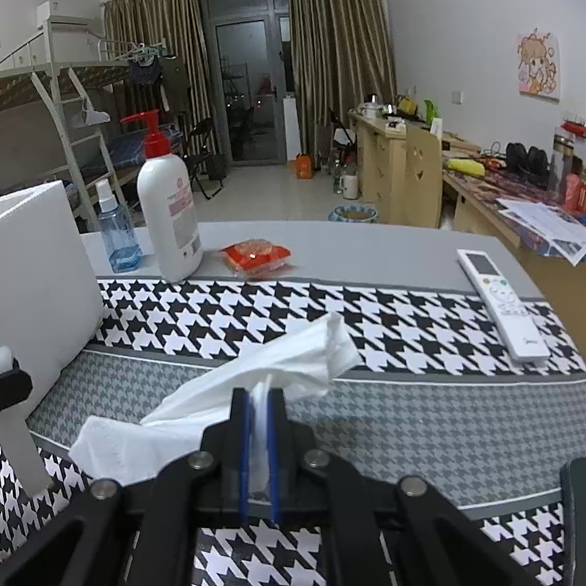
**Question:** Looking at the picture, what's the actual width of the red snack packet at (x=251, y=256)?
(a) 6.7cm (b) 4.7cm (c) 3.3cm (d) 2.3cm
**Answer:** (a)

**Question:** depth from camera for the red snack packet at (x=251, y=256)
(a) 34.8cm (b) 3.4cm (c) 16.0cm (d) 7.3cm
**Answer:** (a)

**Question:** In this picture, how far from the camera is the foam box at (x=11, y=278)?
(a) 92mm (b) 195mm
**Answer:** (b)

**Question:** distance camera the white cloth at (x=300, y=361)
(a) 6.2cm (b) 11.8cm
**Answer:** (b)

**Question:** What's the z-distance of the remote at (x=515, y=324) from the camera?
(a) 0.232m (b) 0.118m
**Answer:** (a)

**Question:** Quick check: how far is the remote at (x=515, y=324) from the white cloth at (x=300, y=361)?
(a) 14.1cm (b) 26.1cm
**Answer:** (b)

